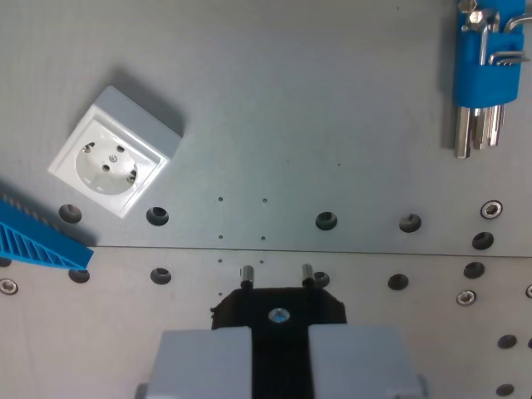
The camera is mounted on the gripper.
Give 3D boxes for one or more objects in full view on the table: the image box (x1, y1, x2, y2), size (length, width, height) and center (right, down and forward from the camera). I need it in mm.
white power socket: [48, 86, 181, 218], [59, 58, 50], [-102, -35, 362] mm

